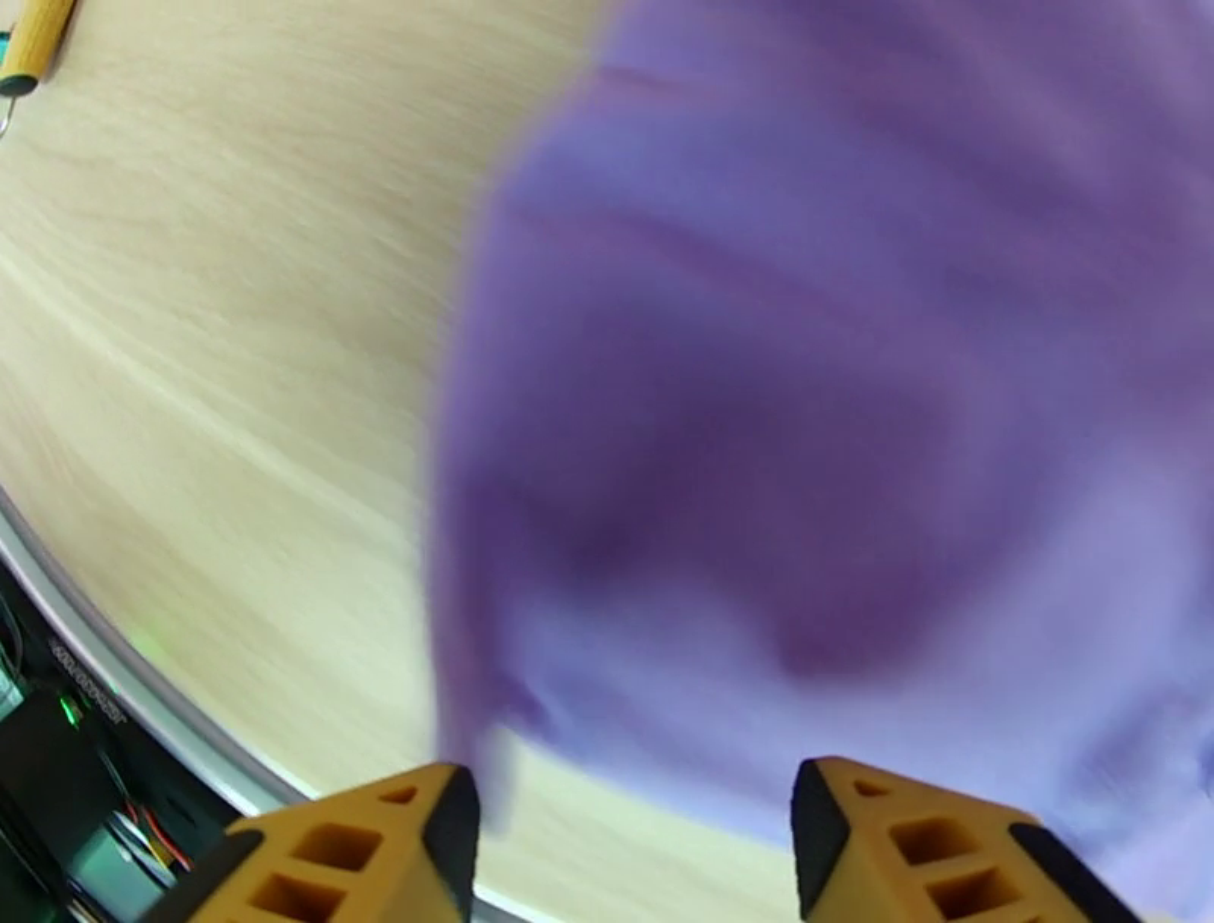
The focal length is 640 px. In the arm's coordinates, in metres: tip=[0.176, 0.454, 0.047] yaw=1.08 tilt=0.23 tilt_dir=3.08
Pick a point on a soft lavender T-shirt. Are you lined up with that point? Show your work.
Soft lavender T-shirt: pixel (827, 415)
Going straight down, the gripper lands at: (652, 682)
Offset right in the image ~ 0.029 m
Offset up in the image ~ 0.054 m
Image right, in the arm's axes = (cos(yaw), sin(yaw)) = (cos(1.08), sin(1.08)) = (0.471, 0.882)
Image up, in the arm's axes = (-sin(yaw), cos(yaw)) = (-0.882, 0.471)
Move = offset right * image right + offset up * image up = 0.029 * (0.471, 0.882) + 0.054 * (-0.882, 0.471) = (-0.034, 0.051) m
New position = tip + move = (0.176, 0.454) + (-0.034, 0.051) = (0.142, 0.505) m
Length of the move = sqrt((-0.034)**2 + 0.051**2) = 0.061 m
Lined up (within 0.02 m)? 0.061 >= 0.02, so no
